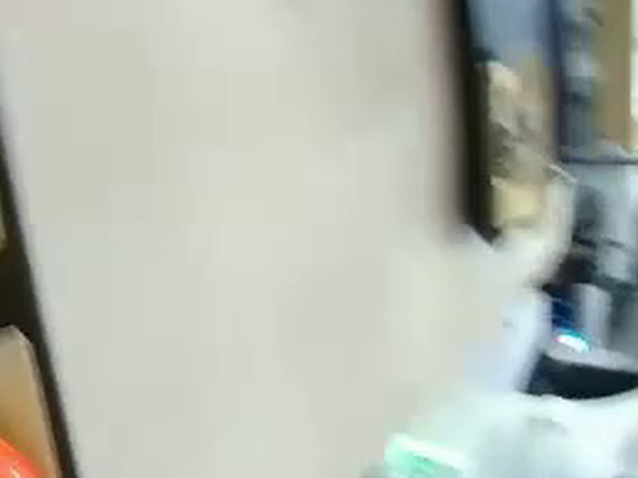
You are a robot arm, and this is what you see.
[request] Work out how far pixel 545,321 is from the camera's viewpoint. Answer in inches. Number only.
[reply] 105.7
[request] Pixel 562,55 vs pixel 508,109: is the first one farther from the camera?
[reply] Yes.
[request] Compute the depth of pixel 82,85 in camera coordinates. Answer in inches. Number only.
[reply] 15.1
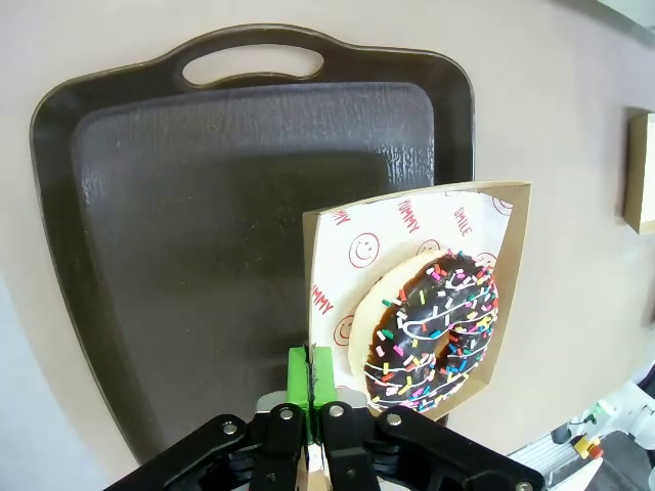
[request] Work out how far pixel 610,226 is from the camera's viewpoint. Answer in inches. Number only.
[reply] 13.8
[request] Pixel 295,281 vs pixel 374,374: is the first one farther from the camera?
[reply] Yes.
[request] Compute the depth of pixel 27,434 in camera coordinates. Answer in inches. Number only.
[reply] 9.9
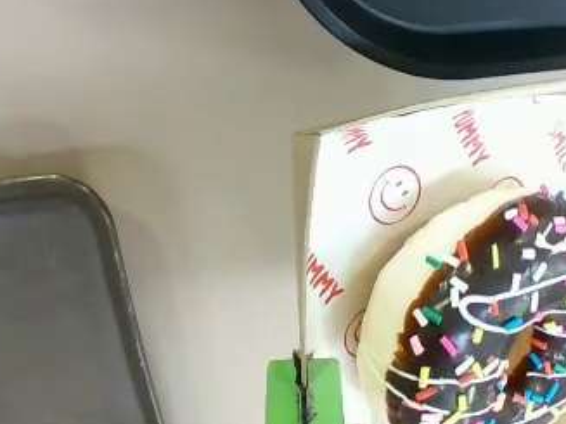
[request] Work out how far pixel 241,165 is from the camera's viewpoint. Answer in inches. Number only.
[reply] 12.9
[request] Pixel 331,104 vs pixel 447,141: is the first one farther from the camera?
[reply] Yes.
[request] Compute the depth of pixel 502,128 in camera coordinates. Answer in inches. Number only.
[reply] 6.2
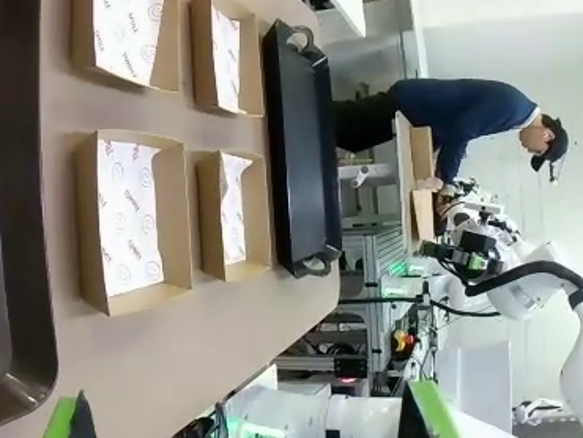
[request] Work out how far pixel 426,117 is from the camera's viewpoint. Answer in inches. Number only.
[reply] 97.4
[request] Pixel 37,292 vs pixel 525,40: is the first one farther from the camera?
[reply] No.
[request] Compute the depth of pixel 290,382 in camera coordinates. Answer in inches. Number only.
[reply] 102.2
